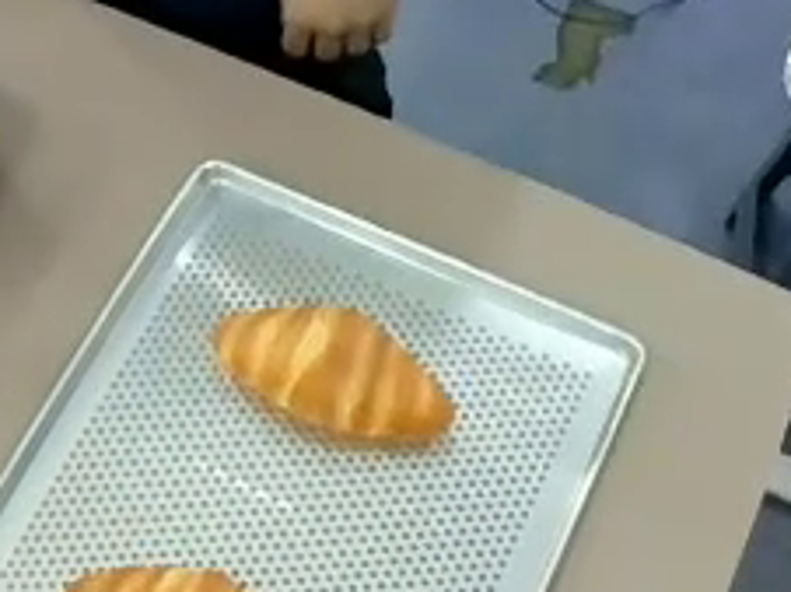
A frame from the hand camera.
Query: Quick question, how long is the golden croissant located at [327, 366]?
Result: Around 14.2cm
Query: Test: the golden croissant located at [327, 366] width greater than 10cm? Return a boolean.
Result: False
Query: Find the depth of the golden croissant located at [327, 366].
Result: Around 69.7cm
